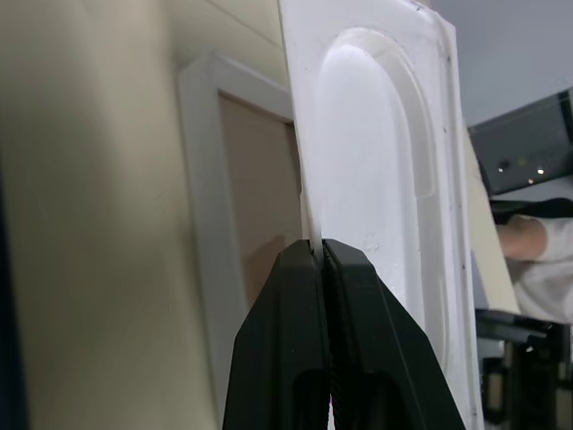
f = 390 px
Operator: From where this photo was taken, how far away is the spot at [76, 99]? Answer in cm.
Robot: The depth of the spot at [76, 99] is 13.3 cm.
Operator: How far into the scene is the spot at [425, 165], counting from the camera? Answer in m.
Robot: The estimated depth of the spot at [425, 165] from the camera is 0.164 m.
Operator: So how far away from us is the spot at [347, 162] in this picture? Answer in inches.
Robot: The spot at [347, 162] lies at roughly 5.4 in from the camera.
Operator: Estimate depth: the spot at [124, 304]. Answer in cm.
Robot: Relative to the camera, the spot at [124, 304] sits at a depth of 12.5 cm.
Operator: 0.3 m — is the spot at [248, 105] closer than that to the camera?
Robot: yep
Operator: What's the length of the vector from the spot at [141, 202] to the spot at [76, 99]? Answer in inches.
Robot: The actual distance between the spot at [141, 202] and the spot at [76, 99] is close to 1.7 in.
